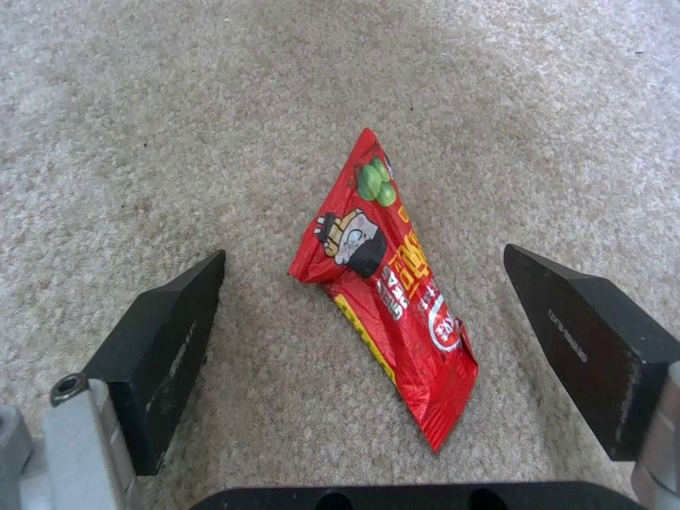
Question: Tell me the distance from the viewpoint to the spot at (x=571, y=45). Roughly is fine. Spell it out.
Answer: eighteen centimetres

